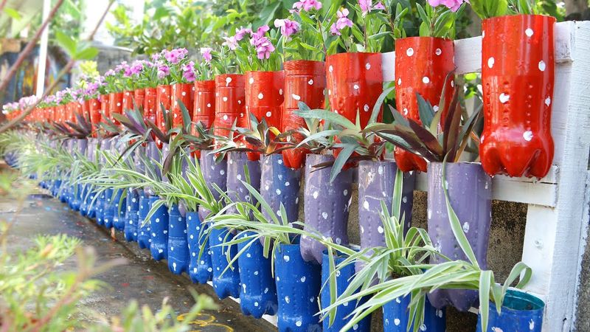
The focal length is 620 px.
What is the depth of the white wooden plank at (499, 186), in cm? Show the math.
Opposite edges: (417, 174), (557, 192)
Real span ≈ 28.7 cm
Span in the image = √((557 - 417)² + (192 - 174)²) = 141 px
Depth = focal length · real span / span in the image = 620 · 28.7 / 141 = 126.2 cm
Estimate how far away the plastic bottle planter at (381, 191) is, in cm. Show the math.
Opposite edges: (384, 160), (384, 246)
Real span ≈ 20.6 cm
Span in the image = 246 - 160 = 86 px
Depth = focal length · real span / span in the image = 620 · 20.6 / 86 = 148.5 cm
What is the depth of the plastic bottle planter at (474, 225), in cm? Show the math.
Opposite edges: (458, 162), (458, 310)
Real span ≈ 30.3 cm
Span in the image = 310 - 162 = 148 px
Depth = focal length · real span / span in the image = 620 · 30.3 / 148 = 126.9 cm
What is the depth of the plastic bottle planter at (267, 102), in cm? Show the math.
Opposite edges: (268, 71), (269, 125)
Real span ≈ 17.3 cm
Span in the image = √((269 - 268)² + (125 - 71)²) = 54 px
Depth = focal length · real span / span in the image = 620 · 17.3 / 54 = 198.6 cm
